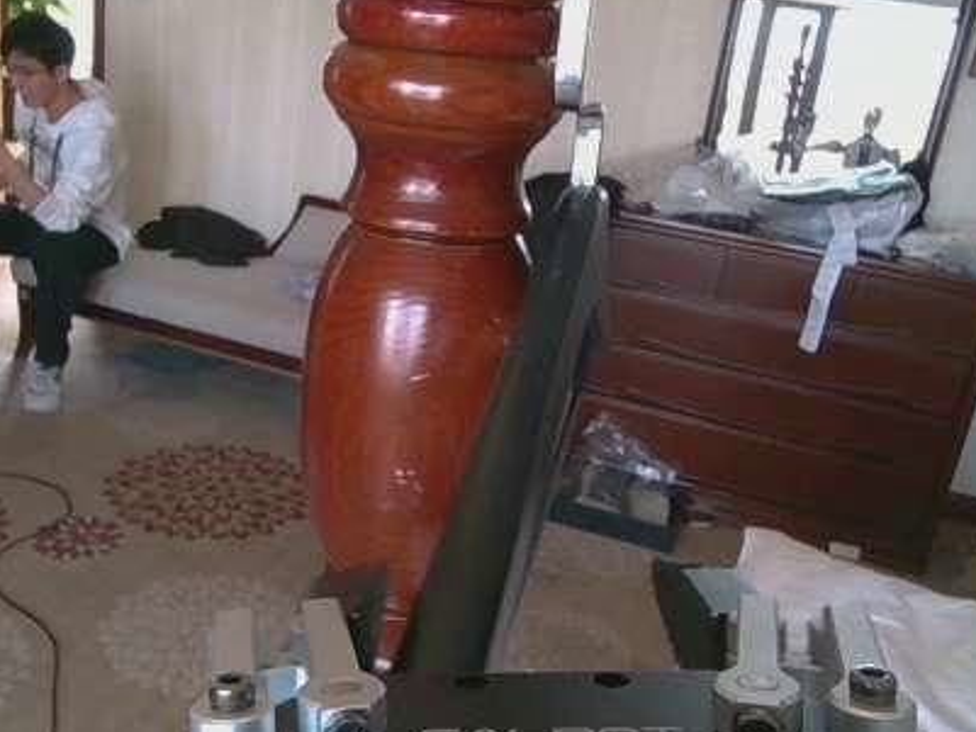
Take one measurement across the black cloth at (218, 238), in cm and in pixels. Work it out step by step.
Real span ≈ 47.2 cm
Edges: (150, 222), (268, 251)
Span in the image = sqrt((268 - 150)^2 + (251 - 222)^2) = 122 px
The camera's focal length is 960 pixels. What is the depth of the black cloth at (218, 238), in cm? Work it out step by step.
Depth = focal length * real span / span in the image = 960 * 47.2 / 122 = 371.4 cm
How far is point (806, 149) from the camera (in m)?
3.05
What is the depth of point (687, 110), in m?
3.15
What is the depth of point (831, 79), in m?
2.98
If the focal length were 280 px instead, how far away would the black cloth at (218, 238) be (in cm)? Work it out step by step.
Depth = focal length * real span / span in the image = 280 * 47.2 / 122 = 108.3 cm
